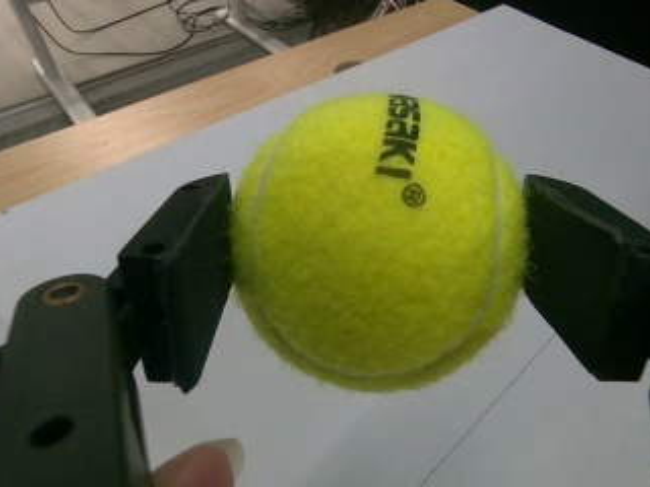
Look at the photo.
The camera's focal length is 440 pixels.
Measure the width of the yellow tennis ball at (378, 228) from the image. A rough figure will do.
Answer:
7 cm or so.
